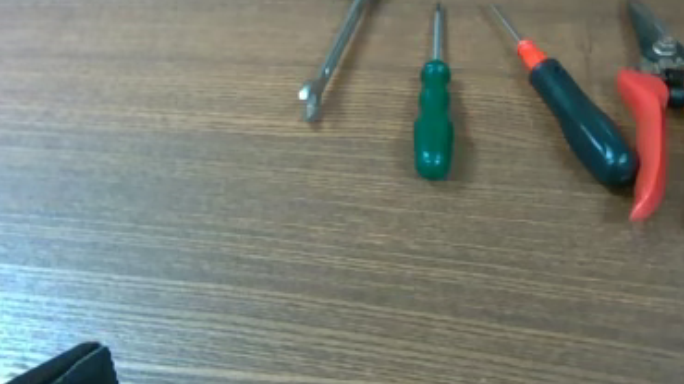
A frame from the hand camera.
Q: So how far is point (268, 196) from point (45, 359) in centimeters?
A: 10.6 cm.
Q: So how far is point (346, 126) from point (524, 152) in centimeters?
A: 8.8 cm.
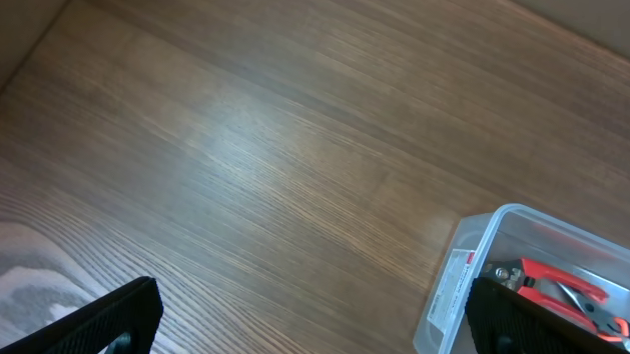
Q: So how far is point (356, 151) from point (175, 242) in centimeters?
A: 24.0 cm.
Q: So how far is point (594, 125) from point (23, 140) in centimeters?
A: 70.9 cm.
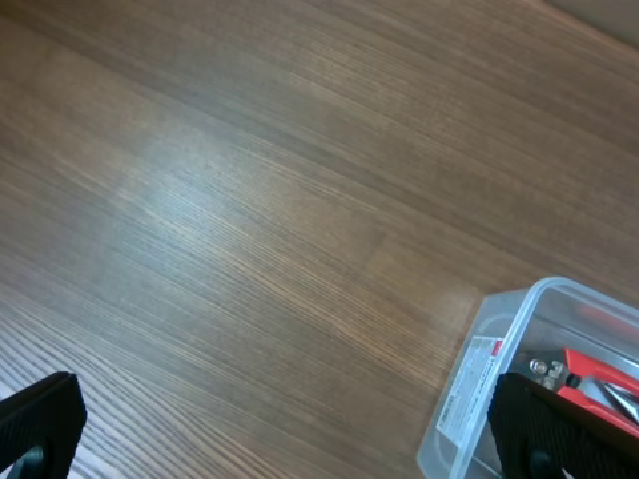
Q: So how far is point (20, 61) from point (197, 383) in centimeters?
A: 35.3 cm.
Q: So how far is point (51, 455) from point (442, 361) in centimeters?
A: 34.8 cm.
